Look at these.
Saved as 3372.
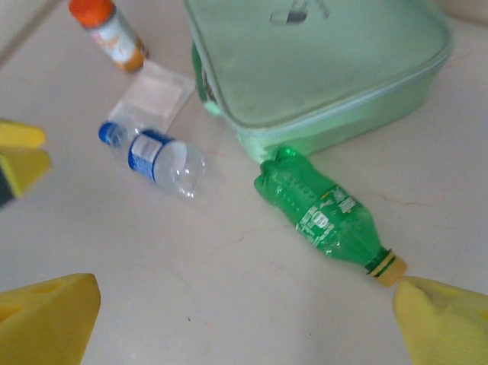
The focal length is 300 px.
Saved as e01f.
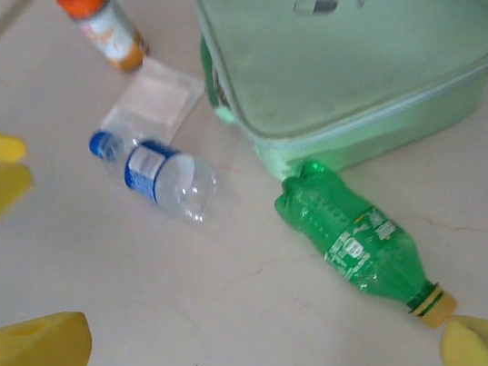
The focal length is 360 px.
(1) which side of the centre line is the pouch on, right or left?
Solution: right
